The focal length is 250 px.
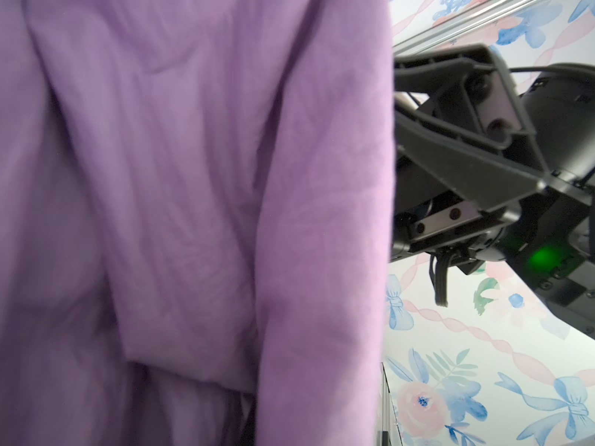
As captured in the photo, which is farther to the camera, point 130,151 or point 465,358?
point 465,358

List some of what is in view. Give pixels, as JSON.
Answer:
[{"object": "lilac fabric", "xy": [168, 193]}]

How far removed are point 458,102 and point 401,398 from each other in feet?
2.689

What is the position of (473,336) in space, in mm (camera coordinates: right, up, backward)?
(455, -276, -659)

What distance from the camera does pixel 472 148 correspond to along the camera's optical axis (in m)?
0.092

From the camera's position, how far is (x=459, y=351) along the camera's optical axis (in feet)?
2.194

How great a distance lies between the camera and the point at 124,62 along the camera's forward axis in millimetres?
60

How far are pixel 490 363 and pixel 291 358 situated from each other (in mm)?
824

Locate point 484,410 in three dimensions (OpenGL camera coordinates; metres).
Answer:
(0.485, -0.456, -0.657)

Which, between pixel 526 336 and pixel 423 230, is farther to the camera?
pixel 526 336

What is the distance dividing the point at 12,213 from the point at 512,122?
0.159 metres

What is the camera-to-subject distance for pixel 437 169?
0.095 m

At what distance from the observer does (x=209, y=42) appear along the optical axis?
61mm

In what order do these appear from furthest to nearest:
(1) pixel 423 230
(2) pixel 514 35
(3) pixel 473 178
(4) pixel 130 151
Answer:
(2) pixel 514 35 → (1) pixel 423 230 → (3) pixel 473 178 → (4) pixel 130 151

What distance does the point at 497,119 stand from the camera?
0.107 m

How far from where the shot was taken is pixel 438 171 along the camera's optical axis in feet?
0.314

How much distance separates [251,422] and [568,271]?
21.4 cm

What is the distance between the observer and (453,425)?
67.8cm
